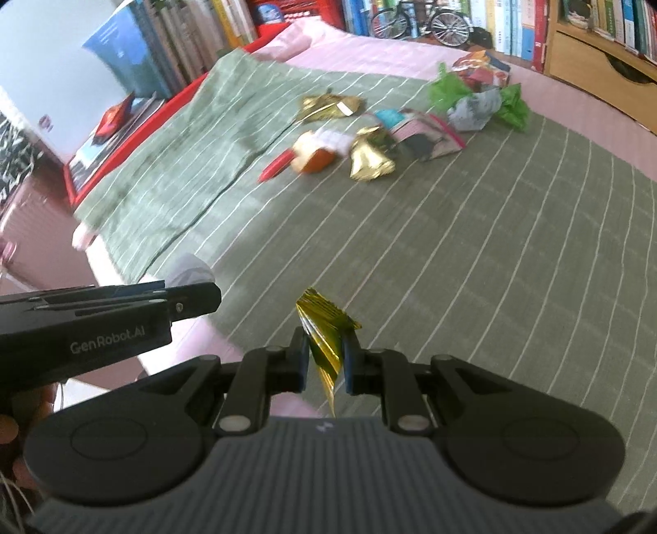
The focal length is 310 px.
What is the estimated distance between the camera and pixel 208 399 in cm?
7.3

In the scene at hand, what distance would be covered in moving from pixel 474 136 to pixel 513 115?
0.053m

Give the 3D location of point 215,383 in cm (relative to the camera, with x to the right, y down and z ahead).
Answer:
(-3.2, 3.5, 8.0)

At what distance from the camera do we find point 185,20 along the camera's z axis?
0.397 meters

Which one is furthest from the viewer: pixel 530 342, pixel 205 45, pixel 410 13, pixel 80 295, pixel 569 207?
pixel 205 45

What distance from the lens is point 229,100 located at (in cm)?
39.8

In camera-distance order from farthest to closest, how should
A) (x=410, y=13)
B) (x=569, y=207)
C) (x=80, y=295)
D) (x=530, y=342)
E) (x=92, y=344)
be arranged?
1. (x=410, y=13)
2. (x=569, y=207)
3. (x=530, y=342)
4. (x=80, y=295)
5. (x=92, y=344)

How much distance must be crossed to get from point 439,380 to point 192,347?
0.213 metres

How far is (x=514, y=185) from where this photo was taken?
0.724ft

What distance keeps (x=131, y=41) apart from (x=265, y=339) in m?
0.551

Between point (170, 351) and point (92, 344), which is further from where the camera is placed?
point (170, 351)

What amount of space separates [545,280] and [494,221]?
0.202ft

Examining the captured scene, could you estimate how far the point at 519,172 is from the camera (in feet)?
0.739

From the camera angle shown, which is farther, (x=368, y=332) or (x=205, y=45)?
(x=205, y=45)

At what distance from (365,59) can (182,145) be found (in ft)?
0.989

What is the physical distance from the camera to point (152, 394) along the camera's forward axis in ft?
0.199

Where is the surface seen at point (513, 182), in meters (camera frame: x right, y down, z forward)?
(0.161, -0.070, 0.222)

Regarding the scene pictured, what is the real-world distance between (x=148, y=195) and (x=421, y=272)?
0.347m

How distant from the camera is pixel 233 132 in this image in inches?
13.63

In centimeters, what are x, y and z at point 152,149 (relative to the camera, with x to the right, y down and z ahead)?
(-24.0, -15.8, 35.3)

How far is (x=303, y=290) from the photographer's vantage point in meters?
0.228

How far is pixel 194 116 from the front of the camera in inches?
15.38

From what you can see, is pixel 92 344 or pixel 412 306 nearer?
pixel 92 344
